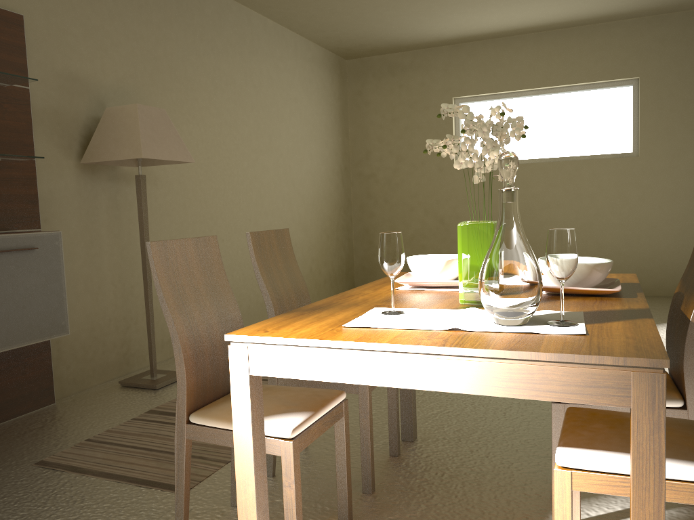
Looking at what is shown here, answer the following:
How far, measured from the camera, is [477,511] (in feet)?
7.04

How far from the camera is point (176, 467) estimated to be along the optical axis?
193cm

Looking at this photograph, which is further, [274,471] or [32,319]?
[32,319]

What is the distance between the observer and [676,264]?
647cm

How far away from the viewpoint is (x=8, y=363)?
3.31 metres

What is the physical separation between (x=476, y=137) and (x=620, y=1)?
201 inches

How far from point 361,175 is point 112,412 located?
5051 mm

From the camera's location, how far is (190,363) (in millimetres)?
1898

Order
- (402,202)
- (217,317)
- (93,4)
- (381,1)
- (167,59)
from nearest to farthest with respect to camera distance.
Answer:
(217,317)
(93,4)
(167,59)
(381,1)
(402,202)

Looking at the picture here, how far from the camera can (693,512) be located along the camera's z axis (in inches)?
82.1

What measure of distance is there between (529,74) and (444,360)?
6.31 m

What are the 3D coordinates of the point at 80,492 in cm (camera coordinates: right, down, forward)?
(-107, 94, 242)

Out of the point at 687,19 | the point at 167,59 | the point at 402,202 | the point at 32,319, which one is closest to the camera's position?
the point at 32,319

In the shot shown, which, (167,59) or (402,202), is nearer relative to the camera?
(167,59)

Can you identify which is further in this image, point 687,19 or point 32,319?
point 687,19

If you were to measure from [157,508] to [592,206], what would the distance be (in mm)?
5868

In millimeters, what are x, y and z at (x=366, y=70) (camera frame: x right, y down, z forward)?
(245, -2414, 7632)

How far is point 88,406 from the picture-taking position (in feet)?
11.5

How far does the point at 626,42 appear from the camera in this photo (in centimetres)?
645

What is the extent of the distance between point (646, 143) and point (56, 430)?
243 inches

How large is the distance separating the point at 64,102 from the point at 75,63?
0.28 meters

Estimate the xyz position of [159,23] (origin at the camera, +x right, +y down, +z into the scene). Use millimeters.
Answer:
(-1402, -1772, 4495)

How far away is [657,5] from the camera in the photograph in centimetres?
599
